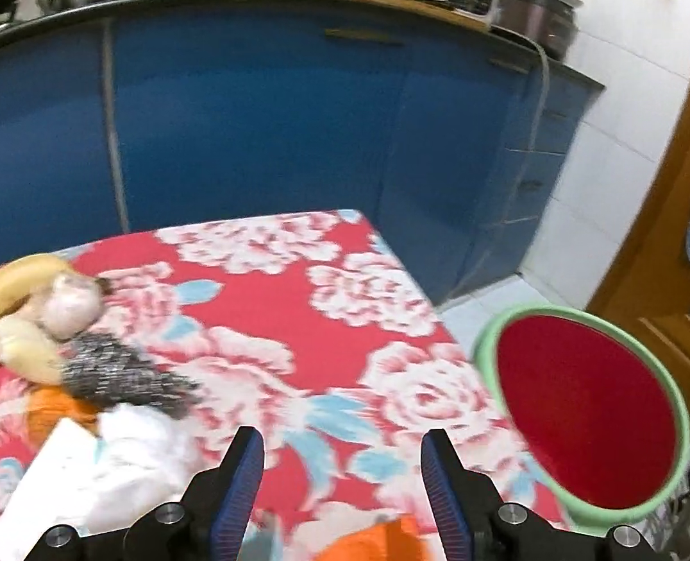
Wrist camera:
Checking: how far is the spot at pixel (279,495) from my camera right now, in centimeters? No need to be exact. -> About 19 centimeters
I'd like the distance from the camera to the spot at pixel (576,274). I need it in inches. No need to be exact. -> About 47 inches
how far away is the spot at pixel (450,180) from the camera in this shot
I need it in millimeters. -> About 842 millimeters
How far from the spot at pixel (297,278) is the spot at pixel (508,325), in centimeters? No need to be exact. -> About 20 centimeters
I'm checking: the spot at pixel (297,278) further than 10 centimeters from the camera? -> Yes
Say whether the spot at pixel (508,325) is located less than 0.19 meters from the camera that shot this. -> No
